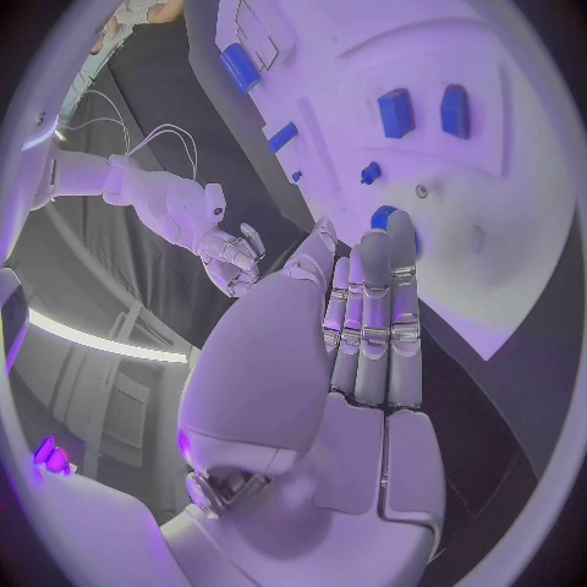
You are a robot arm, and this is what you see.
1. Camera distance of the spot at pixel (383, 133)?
The spot at pixel (383, 133) sits about 3.7 in away.
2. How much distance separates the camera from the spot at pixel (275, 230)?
About 43.5 in.
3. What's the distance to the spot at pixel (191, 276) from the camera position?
Around 42.5 in.
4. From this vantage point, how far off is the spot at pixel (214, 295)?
About 48.0 in.
